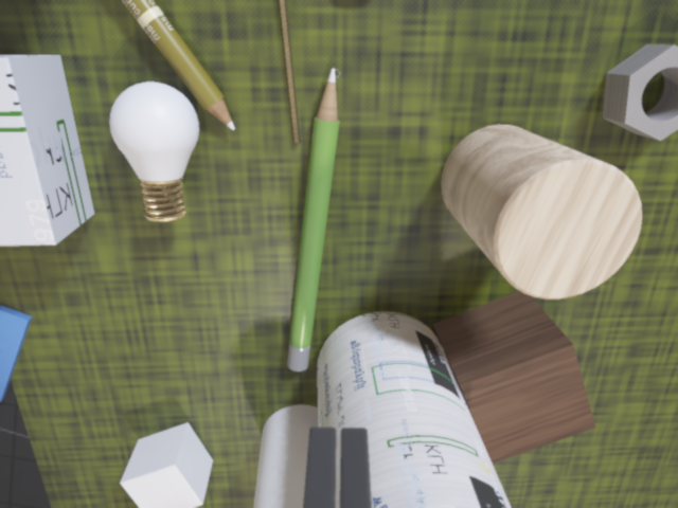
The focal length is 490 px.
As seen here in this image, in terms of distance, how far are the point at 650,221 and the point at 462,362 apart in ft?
0.382

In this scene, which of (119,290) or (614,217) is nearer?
(614,217)

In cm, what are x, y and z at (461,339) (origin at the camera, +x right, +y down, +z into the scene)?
(5.8, 4.1, 23.4)

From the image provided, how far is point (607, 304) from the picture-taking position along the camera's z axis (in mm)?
254

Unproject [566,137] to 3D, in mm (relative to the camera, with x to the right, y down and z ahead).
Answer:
(101, -52, 218)

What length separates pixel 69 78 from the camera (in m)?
0.197

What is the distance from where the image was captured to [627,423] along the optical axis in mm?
288

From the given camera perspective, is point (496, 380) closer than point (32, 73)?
No

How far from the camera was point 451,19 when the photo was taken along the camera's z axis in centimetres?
19.6

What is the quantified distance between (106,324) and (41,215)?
80 millimetres

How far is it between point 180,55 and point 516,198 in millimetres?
134

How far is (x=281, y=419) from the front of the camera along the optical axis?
0.261 metres

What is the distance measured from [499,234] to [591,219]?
0.098ft

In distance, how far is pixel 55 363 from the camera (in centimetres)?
24.9

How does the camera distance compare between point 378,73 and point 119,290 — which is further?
point 119,290

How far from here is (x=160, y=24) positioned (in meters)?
0.183

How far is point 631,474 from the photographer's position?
1.000 feet

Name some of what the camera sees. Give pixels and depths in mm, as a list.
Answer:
- cylinder (541, 210): 154 mm
- bulb (156, 144): 178 mm
- block (516, 375): 207 mm
- pen (314, 227): 217 mm
- can (405, 415): 175 mm
- hex key (289, 70): 197 mm
